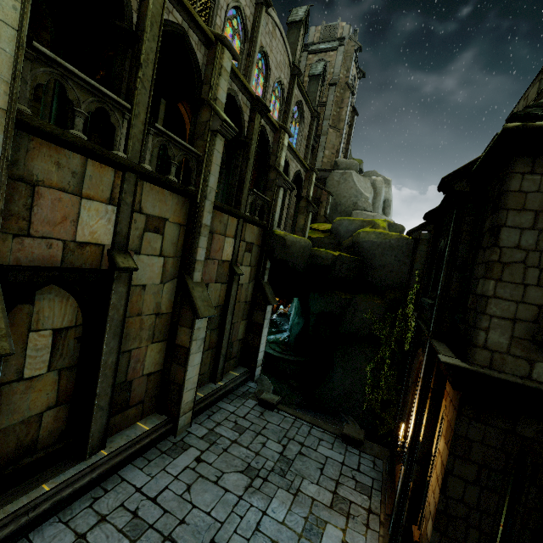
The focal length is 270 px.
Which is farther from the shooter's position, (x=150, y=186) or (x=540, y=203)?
(x=150, y=186)

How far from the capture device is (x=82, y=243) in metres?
6.70

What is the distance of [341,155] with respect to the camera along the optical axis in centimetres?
3291

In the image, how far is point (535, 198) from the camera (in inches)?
183

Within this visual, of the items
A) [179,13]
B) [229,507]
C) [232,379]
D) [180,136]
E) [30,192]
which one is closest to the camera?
[30,192]

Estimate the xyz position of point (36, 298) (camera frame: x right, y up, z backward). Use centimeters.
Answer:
(-522, -59, -604)

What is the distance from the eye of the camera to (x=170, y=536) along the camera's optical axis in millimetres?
6426

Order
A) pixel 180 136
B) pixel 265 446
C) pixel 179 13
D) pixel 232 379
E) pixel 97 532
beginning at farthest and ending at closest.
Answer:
1. pixel 180 136
2. pixel 232 379
3. pixel 265 446
4. pixel 179 13
5. pixel 97 532

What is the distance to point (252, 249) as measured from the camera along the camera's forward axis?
14555 mm

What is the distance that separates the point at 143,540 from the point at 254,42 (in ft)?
72.7

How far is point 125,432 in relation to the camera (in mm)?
8789

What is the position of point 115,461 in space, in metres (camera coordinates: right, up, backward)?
(-4.46, -5.46, -7.79)

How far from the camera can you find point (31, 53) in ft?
16.9

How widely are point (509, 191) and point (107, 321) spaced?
9395 mm

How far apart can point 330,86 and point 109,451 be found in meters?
34.8

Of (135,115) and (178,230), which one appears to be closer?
(135,115)

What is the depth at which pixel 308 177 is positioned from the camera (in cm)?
2059

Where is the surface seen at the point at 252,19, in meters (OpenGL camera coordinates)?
(-1.13, 14.98, -16.11)

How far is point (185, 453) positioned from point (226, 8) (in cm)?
2034

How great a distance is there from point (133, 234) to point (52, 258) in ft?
7.07

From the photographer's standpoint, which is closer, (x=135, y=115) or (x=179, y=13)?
(x=135, y=115)

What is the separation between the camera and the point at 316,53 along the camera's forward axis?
3045cm

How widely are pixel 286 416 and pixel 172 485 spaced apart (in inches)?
228
